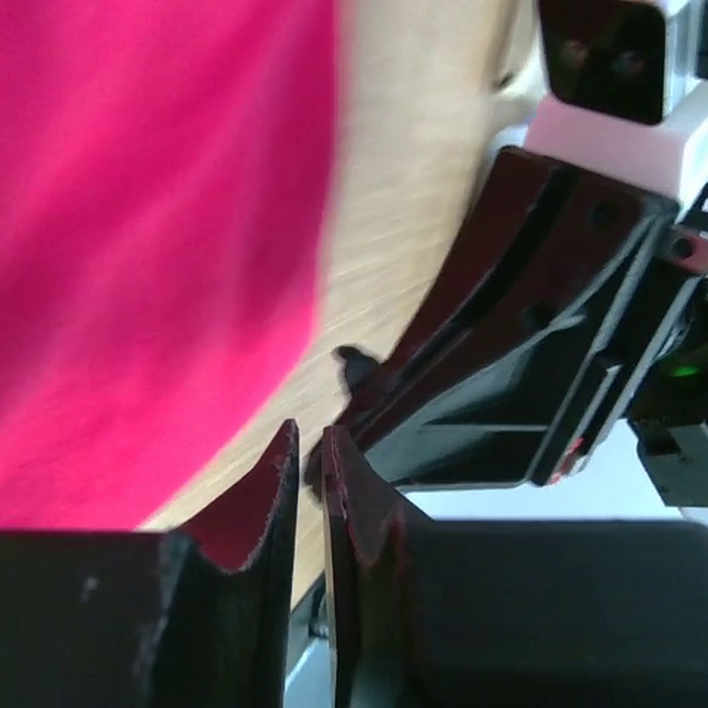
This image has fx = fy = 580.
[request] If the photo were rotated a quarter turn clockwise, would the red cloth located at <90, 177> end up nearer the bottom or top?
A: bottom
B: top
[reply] B: top
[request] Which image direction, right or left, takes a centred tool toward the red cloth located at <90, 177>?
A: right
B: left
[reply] B: left
